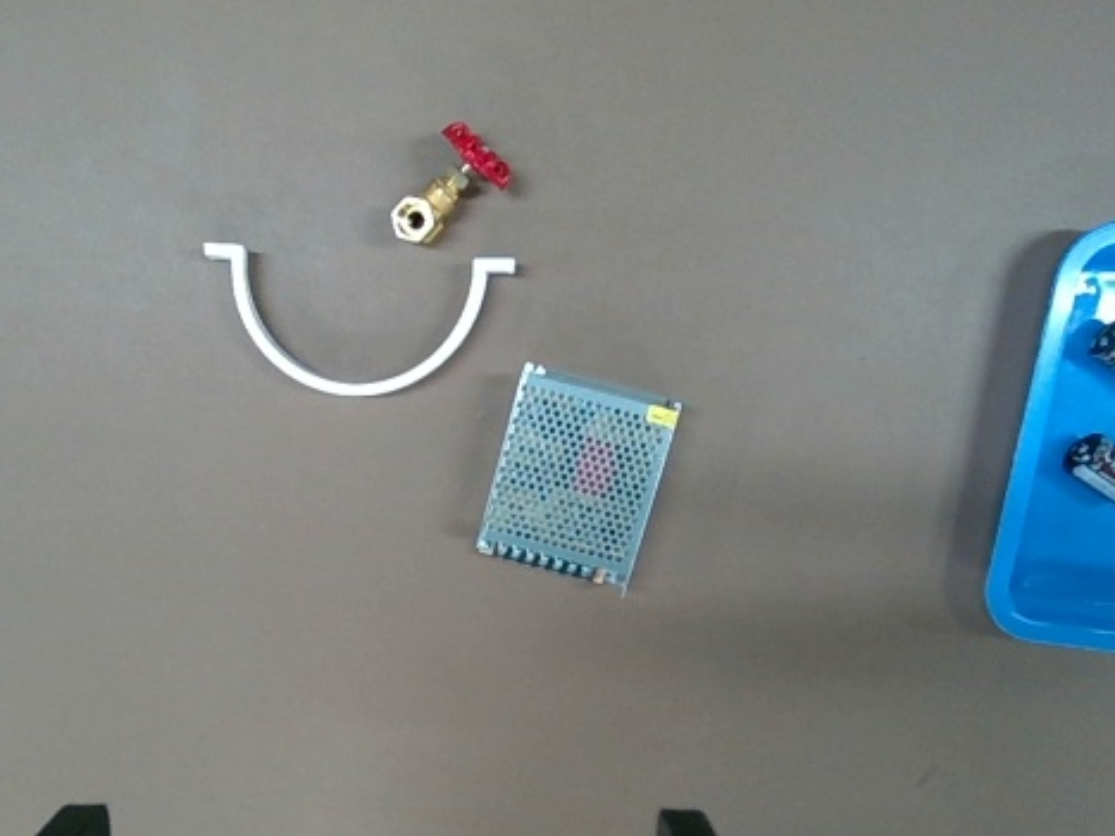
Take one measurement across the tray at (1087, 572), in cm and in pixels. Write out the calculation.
Actual size ≈ 26.1 cm
Edges: (1091, 232), (1091, 646)
Apparent size = 646 - 232 = 414 px
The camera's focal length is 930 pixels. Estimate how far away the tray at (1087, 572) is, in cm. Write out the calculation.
Distance = focal length × actual size / apparent size = 930 × 26.1 / 414 = 58.6 cm
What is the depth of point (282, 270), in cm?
60.8
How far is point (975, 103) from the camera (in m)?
0.567
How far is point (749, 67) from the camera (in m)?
0.570
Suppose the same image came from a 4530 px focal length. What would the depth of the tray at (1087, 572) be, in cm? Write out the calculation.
Distance = focal length × actual size / apparent size = 4530 × 26.1 / 414 = 285.6 cm
